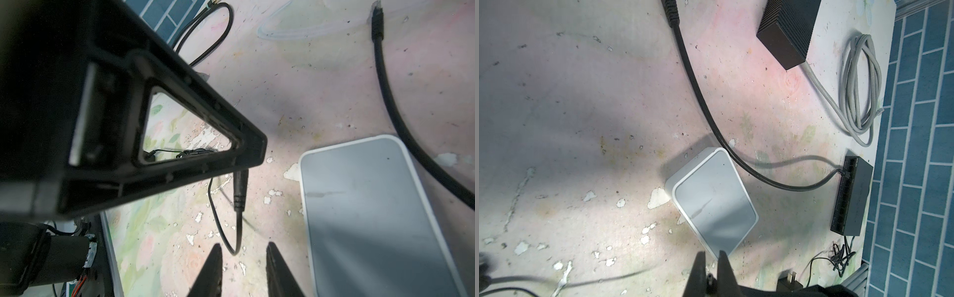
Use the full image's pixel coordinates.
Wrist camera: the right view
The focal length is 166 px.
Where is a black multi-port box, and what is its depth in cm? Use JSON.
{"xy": [851, 198], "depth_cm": 35.4}
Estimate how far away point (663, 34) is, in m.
0.148
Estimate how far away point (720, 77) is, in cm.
18.3
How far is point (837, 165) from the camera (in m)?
0.359
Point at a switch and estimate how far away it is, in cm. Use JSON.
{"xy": [710, 201], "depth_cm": 16.4}
